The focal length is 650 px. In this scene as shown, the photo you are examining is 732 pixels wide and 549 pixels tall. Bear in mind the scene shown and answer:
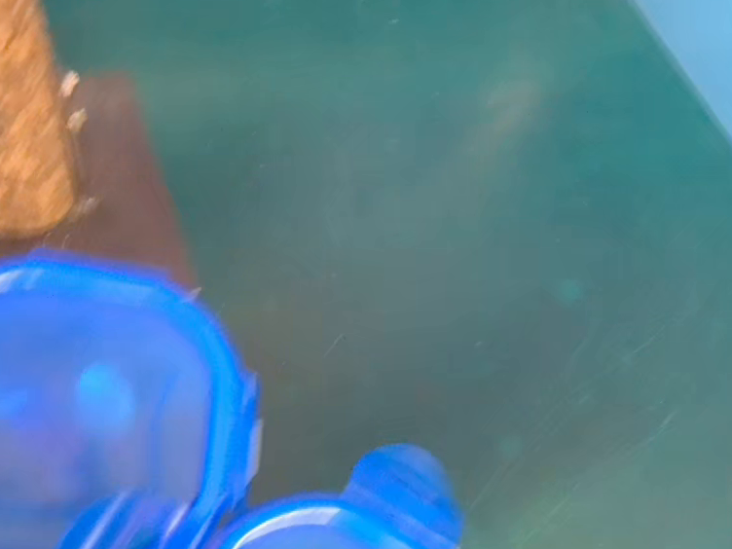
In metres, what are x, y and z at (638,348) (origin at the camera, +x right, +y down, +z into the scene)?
(0.174, 0.046, 0.406)

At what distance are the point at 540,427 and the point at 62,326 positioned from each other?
265mm

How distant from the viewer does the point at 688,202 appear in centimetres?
49.0

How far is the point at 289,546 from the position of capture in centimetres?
15.3

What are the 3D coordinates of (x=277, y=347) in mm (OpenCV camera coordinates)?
(-45, 38, 340)

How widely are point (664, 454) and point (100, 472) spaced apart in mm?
329

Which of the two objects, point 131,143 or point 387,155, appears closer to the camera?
point 131,143

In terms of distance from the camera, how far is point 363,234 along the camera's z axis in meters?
0.39

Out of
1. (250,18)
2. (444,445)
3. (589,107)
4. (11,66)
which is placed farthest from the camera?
(589,107)

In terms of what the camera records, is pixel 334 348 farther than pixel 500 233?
No

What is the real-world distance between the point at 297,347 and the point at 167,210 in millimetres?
96

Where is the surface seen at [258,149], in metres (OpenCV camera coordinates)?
(-0.062, -0.064, 0.402)

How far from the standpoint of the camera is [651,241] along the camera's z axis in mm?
458

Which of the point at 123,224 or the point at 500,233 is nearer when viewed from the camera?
the point at 123,224

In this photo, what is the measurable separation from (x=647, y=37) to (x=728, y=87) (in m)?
0.08

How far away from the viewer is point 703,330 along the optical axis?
42.9 centimetres

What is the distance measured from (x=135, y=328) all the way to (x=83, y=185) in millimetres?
199

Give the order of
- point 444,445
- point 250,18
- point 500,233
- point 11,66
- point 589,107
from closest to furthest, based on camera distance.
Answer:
point 11,66
point 444,445
point 500,233
point 250,18
point 589,107

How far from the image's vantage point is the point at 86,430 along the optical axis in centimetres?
16.0

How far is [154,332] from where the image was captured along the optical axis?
175mm

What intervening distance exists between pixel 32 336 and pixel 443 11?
419mm

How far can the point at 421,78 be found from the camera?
0.47m

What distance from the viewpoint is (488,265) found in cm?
40.6
